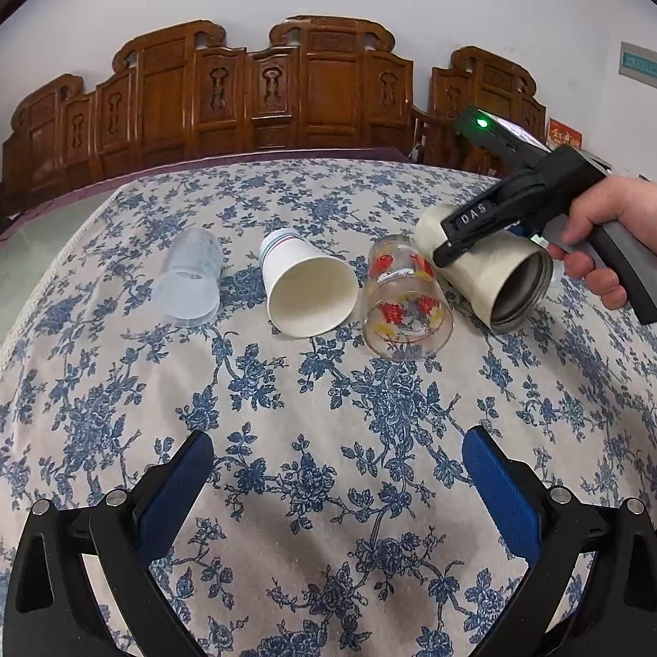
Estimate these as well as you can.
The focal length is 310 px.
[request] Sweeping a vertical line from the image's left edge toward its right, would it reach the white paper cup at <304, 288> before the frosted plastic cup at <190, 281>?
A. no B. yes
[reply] A
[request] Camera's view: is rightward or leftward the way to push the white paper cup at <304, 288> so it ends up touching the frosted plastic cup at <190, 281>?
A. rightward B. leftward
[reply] B
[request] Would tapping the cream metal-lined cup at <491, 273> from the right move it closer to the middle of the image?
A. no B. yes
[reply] B
